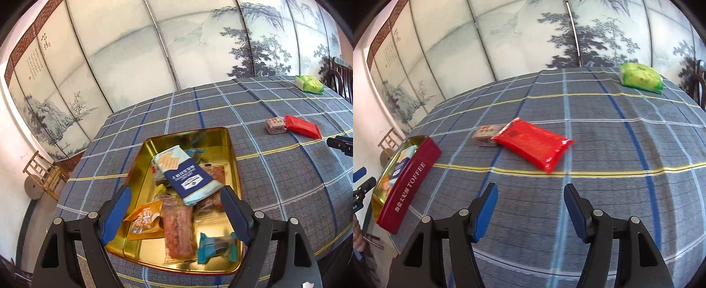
**Question:** Give me the depth of the red packet at (534,143). In m, please. Answer in JSON.
**Answer:** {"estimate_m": 0.182}

**Question:** Would you say the blue plaid tablecloth at (595,199) sits under 0.05 m away from the camera? Answer in JSON.
**Answer:** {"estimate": false}

**Question:** When you look at this photo, can you tell me which of the two, the small square snack at (486,133) or point (511,213), is positioned farther away from the camera that took it? Answer in JSON.
**Answer:** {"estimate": "small square snack at (486,133)"}

**Question:** Distance of point (515,40) from the lens? In m, please. Answer in JSON.
**Answer:** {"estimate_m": 0.532}

